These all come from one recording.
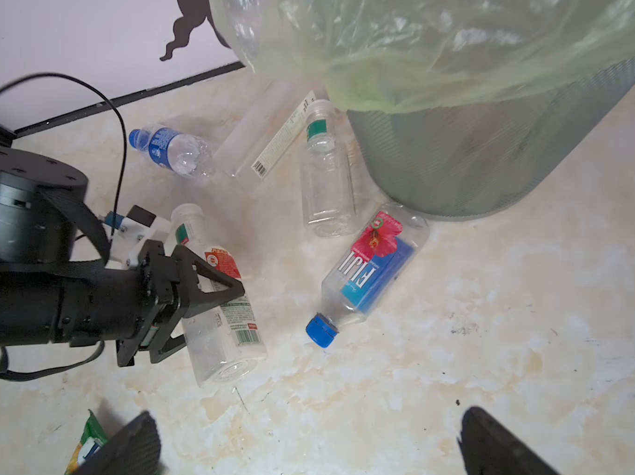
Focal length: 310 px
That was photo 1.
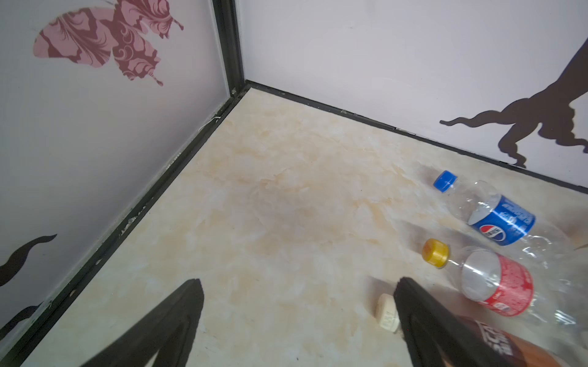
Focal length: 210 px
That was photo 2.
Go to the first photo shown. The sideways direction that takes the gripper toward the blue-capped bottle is left.
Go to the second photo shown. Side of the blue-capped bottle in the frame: right.
